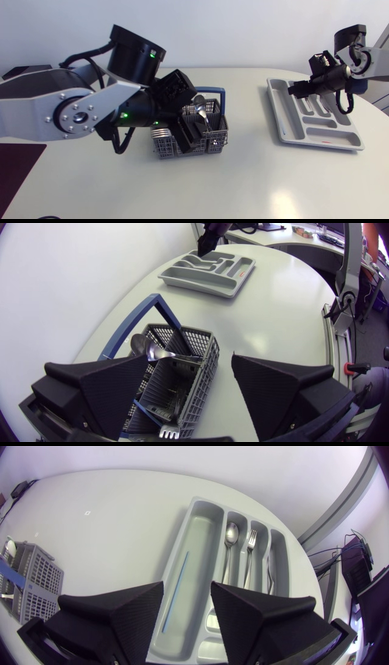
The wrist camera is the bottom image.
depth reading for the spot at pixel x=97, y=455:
397 mm.
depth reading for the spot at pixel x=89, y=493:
361 mm.
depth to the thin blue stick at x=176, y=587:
262 mm.
